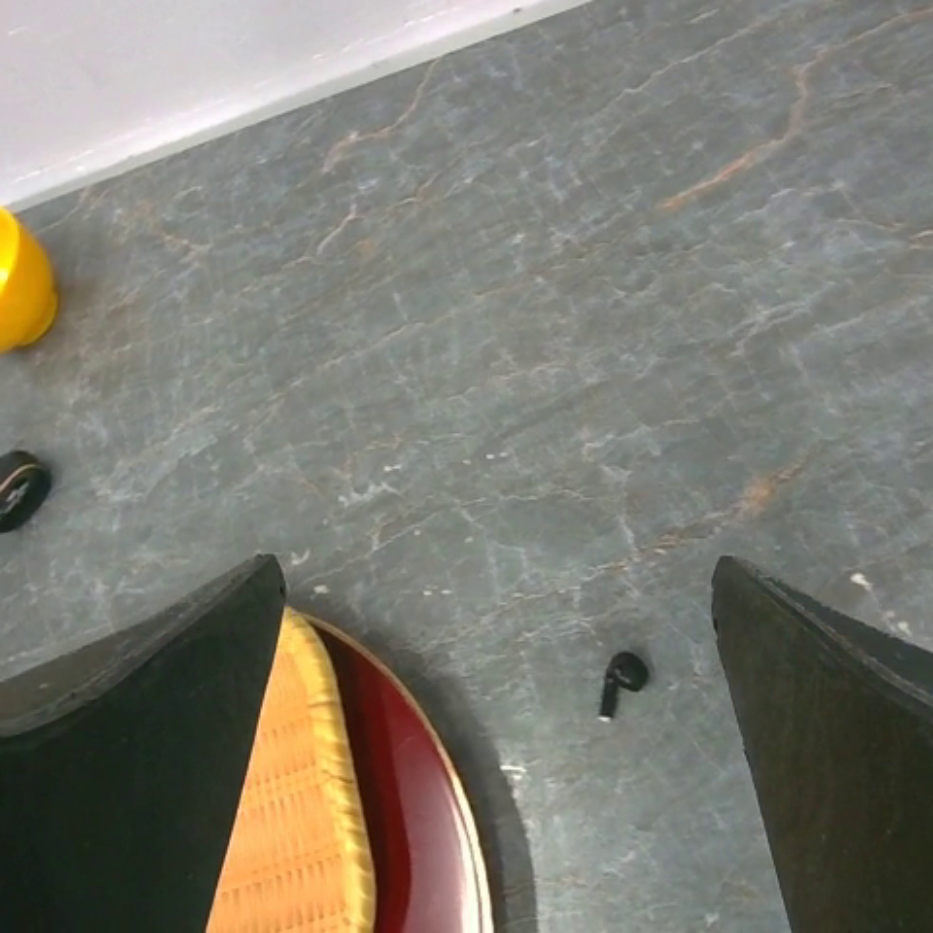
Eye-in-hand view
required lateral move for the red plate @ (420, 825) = Left
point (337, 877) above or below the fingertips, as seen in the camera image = Below
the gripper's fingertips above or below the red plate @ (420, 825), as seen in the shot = Above
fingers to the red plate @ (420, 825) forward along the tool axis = 1.8 cm
